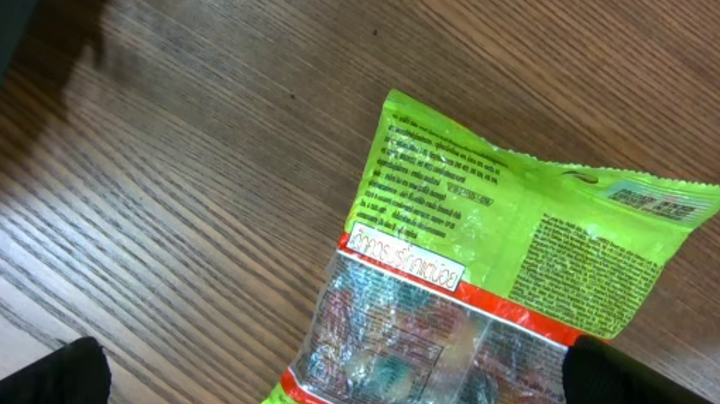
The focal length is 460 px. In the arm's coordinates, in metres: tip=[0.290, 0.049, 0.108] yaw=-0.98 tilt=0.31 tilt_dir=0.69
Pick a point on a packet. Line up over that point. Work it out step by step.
Packet: pixel (504, 247)
Where the gripper would land: (345, 243)
Error right in the picture ≈ 0.065 m
Error up in the picture ≈ 0.002 m
Picture right, in the arm's axes = (cos(yaw), sin(yaw)) = (cos(-0.98), sin(-0.98)) = (0.557, -0.830)
Picture up, in the arm's axes = (-sin(yaw), cos(yaw)) = (0.830, 0.557)
Move = error right * picture right + error up * picture up = 0.065 * (0.557, -0.830) + 0.002 * (0.830, 0.557) = (0.038, -0.053) m
Target = tip + move = (0.290, 0.049) + (0.038, -0.053) = (0.328, -0.004) m
Distance to move = sqrt(0.038^2 + (-0.053)^2) = 0.065 m
Already lined up (within 0.02 m)? 0.065 >= 0.02, so no
